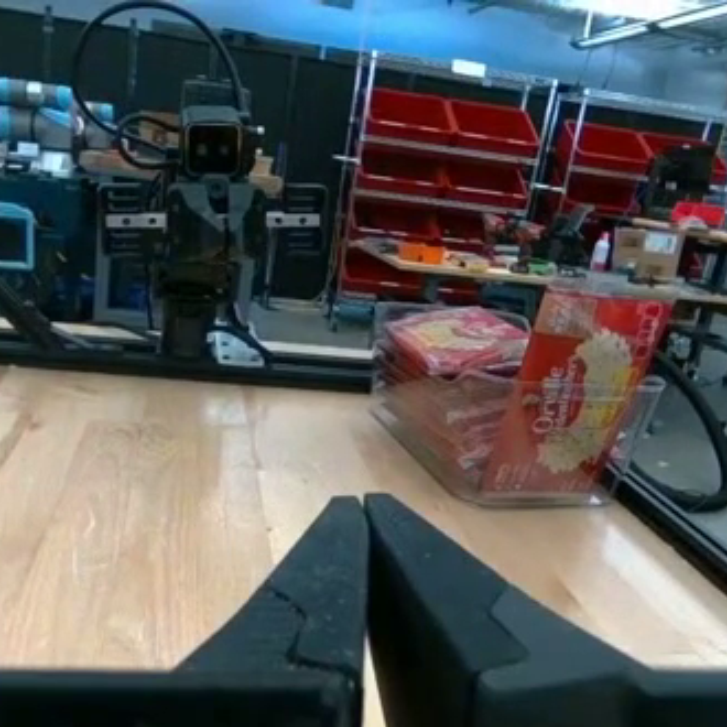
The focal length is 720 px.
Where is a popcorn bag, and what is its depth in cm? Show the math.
Location: (595, 340)
Opposite edges: (543, 492), (610, 296)
Size in pixels = sqrt((610 - 543)**2 + (492 - 296)**2) = 207 px
Physical size ~ 15.1 cm
Depth = focal length * physical size / size in pixels = 720 * 15.1 / 207 = 52.5 cm
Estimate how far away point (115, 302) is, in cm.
303.4
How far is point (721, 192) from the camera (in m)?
4.17
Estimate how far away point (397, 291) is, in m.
3.54
